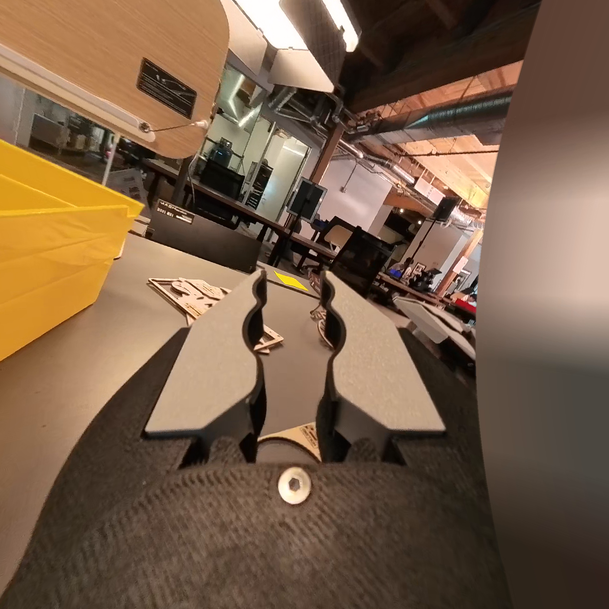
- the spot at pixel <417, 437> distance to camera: 6.4 centimetres
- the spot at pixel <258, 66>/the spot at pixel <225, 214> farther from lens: The spot at pixel <225, 214>
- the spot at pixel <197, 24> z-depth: 36.4 centimetres
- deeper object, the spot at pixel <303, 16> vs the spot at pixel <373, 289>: The spot at pixel <373, 289>
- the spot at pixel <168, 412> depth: 6.6 centimetres
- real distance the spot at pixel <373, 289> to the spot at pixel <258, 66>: 350.1 centimetres
